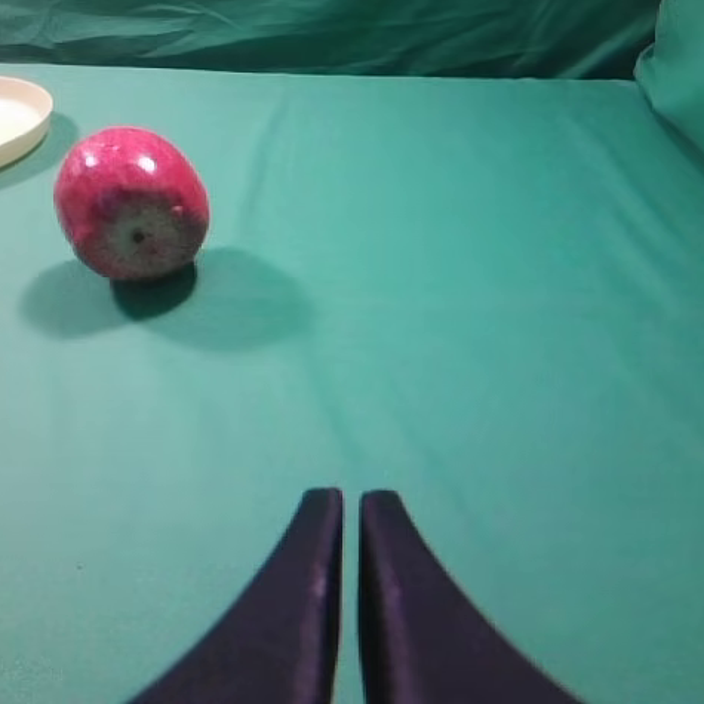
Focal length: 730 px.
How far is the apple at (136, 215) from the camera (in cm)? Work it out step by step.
True span ≈ 7.9 cm
Edge pixels: (96, 133), (166, 274)
Span in pixels = √((166 − 96)² + (274 − 133)²) = 157 px
Depth = focal length × true span ÷ span in pixels = 730 × 7.9 ÷ 157 = 36.7 cm
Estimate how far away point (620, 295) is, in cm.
40.1
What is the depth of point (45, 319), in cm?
38.7
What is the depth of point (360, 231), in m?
0.456
